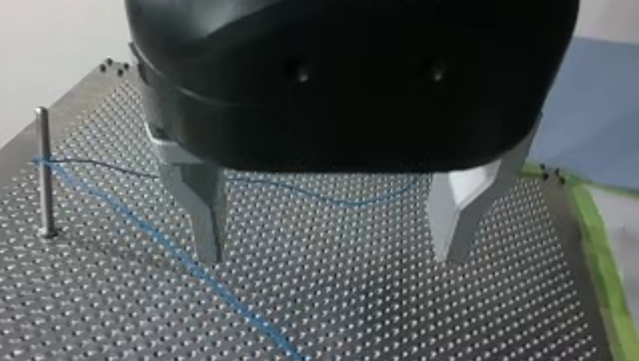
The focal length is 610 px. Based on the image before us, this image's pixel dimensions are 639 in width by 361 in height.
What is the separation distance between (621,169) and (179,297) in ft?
2.84

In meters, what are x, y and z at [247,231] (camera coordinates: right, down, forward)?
(-0.090, 0.064, 0.751)

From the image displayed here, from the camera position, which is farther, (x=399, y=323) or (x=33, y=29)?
(x=33, y=29)

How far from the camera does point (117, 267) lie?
649 millimetres

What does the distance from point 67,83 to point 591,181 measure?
4.296 feet

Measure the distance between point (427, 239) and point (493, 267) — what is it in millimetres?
91

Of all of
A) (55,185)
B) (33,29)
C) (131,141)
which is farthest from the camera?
(33,29)

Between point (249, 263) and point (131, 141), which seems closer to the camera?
point (249, 263)

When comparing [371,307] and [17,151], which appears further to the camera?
[17,151]

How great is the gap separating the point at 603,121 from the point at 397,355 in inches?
31.93

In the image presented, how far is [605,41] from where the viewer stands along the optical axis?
4.558ft

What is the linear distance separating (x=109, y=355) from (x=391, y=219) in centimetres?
43.0

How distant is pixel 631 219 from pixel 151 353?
0.79 meters

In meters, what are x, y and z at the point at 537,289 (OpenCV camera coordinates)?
(0.275, 0.139, 0.781)

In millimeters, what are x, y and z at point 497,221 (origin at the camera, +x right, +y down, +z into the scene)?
(258, 60, 899)

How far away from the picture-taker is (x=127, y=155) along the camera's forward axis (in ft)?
2.75

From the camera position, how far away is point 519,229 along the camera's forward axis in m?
0.90

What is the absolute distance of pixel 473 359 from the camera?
0.65 m

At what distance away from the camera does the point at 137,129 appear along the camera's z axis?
2.956 feet

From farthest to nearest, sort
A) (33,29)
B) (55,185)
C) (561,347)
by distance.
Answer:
1. (33,29)
2. (55,185)
3. (561,347)

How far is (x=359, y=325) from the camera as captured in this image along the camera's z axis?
0.66 metres

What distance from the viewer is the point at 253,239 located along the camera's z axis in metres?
0.74

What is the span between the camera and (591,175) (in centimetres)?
111.7
